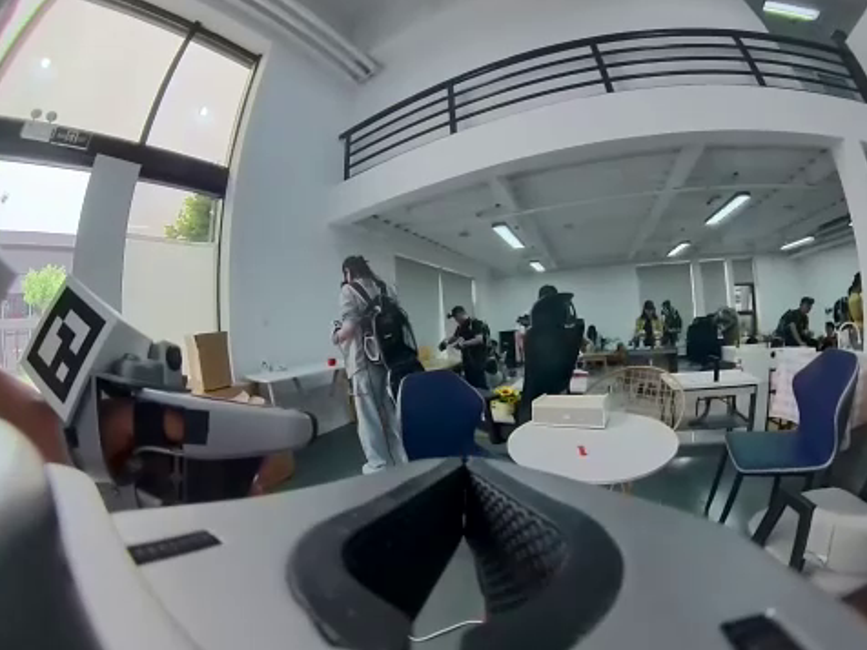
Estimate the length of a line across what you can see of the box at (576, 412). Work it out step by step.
Physical size ≈ 25.1 cm
Opposite edges: (532, 412), (609, 412)
Size in pixels = 609 - 532 = 77 px
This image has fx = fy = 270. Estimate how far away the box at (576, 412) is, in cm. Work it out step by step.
Depth = focal length × physical size / size in pixels = 270 × 25.1 / 77 = 88.0 cm
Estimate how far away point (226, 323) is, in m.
1.957
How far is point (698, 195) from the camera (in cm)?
295.8
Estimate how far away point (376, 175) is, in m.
2.650
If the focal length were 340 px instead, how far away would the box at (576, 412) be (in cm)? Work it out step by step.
Depth = focal length × physical size / size in pixels = 340 × 25.1 / 77 = 110.8 cm
